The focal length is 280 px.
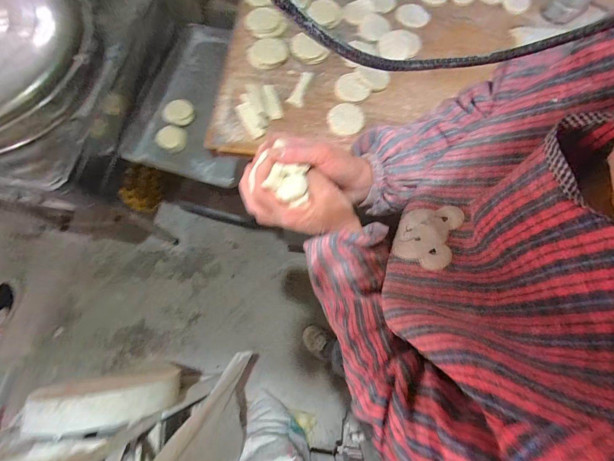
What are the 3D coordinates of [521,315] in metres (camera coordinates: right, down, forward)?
(0.135, 0.054, 0.176)

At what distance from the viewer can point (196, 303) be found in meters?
1.353

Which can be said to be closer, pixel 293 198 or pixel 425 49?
pixel 293 198

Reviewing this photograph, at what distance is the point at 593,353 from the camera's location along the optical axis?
0.448 feet

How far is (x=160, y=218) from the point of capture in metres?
1.404

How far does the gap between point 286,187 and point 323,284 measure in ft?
0.373

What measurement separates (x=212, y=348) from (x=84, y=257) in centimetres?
83.5

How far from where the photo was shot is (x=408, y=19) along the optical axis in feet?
2.249

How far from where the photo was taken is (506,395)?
0.133m

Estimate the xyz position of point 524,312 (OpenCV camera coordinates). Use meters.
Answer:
(0.136, 0.051, 0.175)

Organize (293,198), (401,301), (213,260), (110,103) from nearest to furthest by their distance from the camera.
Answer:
(401,301), (293,198), (110,103), (213,260)

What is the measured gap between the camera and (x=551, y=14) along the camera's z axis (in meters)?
0.664

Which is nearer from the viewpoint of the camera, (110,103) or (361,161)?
(361,161)

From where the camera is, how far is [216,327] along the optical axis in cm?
132.0

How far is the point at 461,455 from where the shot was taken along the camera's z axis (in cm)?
17.1

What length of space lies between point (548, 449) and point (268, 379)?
1.297 meters

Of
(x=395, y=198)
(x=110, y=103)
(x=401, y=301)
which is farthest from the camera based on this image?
(x=110, y=103)

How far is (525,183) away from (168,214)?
1.511 metres

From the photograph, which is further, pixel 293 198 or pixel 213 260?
pixel 213 260

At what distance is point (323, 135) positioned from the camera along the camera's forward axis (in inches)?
22.80

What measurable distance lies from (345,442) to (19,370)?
1399 mm

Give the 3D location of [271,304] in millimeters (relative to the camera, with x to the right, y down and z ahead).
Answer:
(-171, 359, 1360)

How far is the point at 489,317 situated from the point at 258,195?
0.236 meters
